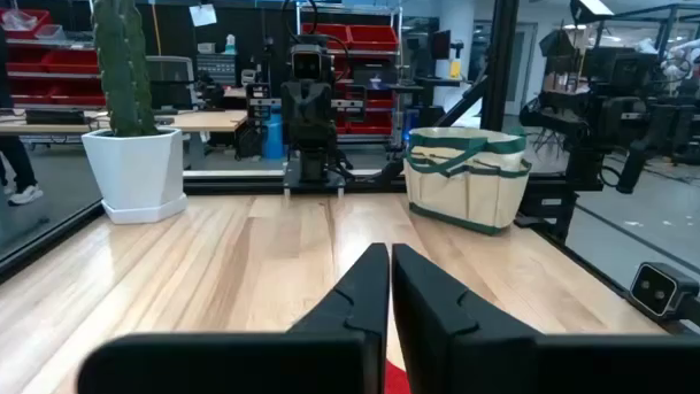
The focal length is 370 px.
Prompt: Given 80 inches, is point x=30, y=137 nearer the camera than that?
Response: no

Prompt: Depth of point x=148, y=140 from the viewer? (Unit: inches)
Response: Depth: 22.8 inches.

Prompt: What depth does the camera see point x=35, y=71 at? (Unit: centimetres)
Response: 438.8 centimetres.

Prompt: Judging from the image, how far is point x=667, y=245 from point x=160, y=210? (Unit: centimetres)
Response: Around 319.6 centimetres.

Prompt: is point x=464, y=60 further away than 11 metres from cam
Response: no

